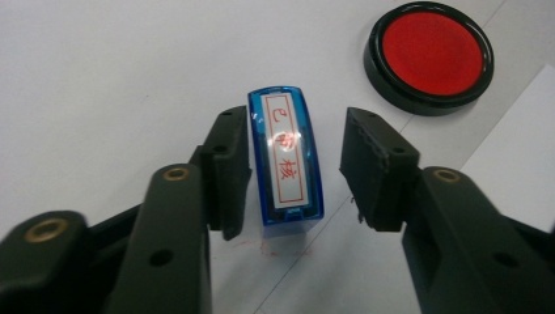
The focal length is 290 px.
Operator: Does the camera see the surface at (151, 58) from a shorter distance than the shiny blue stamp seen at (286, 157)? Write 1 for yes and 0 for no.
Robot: 0
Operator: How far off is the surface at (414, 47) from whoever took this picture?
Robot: Maybe 156 mm.
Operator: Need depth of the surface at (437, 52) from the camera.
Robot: 155 mm.
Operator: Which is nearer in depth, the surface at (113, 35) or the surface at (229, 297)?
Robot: Going with the surface at (229, 297).
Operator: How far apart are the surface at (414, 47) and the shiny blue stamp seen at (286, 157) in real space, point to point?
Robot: Approximately 116 mm.
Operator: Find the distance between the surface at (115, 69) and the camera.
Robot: Close to 162 mm.
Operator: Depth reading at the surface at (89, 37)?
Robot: Approximately 168 mm.
